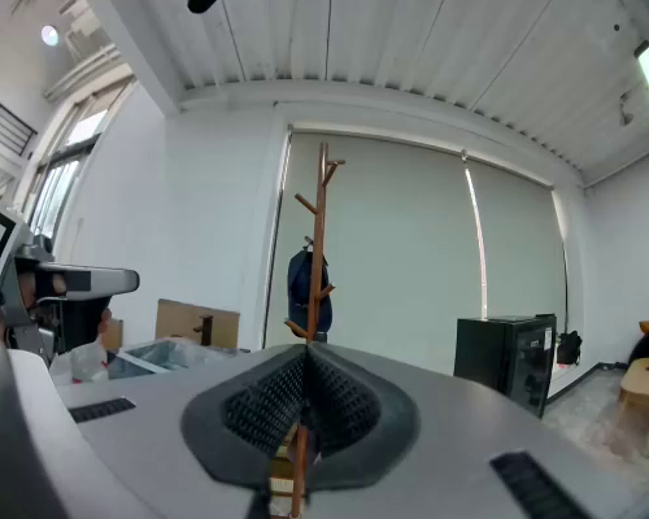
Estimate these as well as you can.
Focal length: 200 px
Has the surface at column 188, row 204 got more than 2 m of space between it and the camera?
1: Yes
2: No

2

Can you tell me which is farther away, the surface at column 387, row 178 or the surface at column 297, row 315?
1: the surface at column 387, row 178
2: the surface at column 297, row 315

1

I need to know: is the surface at column 355, row 310 over 0.6 m from the camera?
1: Yes
2: No

1

Could you estimate how far the surface at column 332, row 66 is from the camera?
1: 0.6 m
2: 0.4 m
3: 1.3 m
4: 0.8 m

3

From the camera, how far is the surface at column 449, row 132?
1: 0.7 m
2: 1.0 m
3: 2.5 m
4: 1.6 m

4

